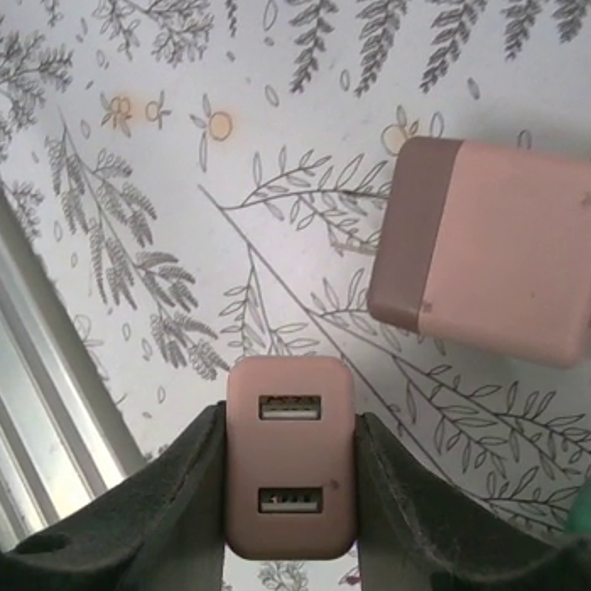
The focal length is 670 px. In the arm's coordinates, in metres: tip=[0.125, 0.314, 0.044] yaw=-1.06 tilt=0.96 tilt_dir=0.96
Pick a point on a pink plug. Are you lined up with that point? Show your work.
Pink plug: pixel (289, 482)
Where the gripper would land if it went straight down: (360, 408)
Error right in the image ≈ 0.011 m (as if seen from straight overhead; perspective puts the point's pixel left of the landing spot)
Error up in the image ≈ -0.007 m
Image right, in the arm's axes = (cos(yaw), sin(yaw)) = (cos(-1.06), sin(-1.06)) = (0.489, -0.872)
Image up, in the arm's axes = (-sin(yaw), cos(yaw)) = (0.872, 0.489)
Move = error right × image right + error up × image up = 0.011 × (0.489, -0.872) + (-0.007) × (0.872, 0.489) = (-0.001, -0.013) m
Goal = tip + move = (0.125, 0.314) + (-0.001, -0.013) = (0.124, 0.301) m
Length of the move = √((-0.001)² + (-0.013)²) = 0.013 m
Lined up (within 0.02 m)? 0.013 < 0.02, so yes
